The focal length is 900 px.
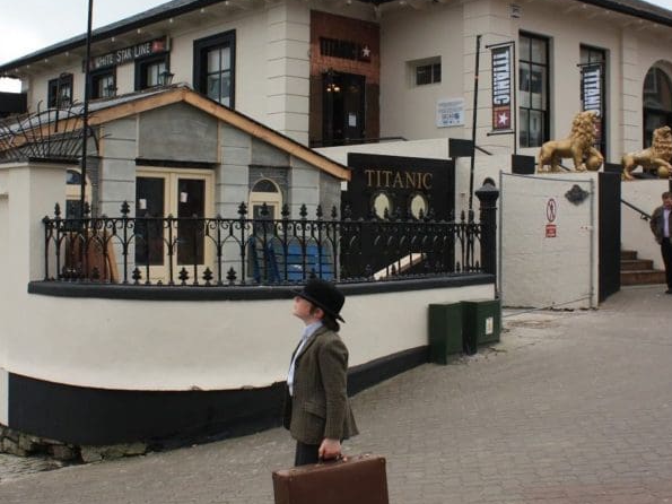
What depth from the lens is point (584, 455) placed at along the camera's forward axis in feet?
22.9

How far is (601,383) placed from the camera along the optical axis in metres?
9.35

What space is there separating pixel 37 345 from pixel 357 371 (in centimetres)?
321

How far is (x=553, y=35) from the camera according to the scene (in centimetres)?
2043

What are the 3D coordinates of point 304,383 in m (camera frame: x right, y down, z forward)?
(-0.18, 0.76, 5.25)

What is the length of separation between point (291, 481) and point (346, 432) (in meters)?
0.50

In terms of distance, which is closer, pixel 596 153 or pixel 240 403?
pixel 240 403

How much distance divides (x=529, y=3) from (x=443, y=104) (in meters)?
2.89

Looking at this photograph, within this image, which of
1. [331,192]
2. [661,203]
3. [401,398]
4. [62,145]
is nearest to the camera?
[401,398]

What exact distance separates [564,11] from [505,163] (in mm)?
6704

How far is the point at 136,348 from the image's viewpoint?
823 centimetres

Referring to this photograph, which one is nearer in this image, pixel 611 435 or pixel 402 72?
pixel 611 435

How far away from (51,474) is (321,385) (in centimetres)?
405

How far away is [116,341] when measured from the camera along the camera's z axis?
8.23 m

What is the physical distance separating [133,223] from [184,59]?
601 inches

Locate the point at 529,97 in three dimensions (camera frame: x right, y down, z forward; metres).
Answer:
(4.33, -3.46, 20.28)

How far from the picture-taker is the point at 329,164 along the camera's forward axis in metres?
14.4

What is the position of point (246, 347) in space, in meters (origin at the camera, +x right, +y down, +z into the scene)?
(-0.84, 0.89, 8.53)

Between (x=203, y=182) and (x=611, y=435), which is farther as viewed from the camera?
(x=203, y=182)

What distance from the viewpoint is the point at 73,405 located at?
27.6 ft

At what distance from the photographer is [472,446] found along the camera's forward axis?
7463mm

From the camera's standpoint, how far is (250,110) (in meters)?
20.5

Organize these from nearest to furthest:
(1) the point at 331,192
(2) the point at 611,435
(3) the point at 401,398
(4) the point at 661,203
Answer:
(2) the point at 611,435 < (3) the point at 401,398 < (1) the point at 331,192 < (4) the point at 661,203
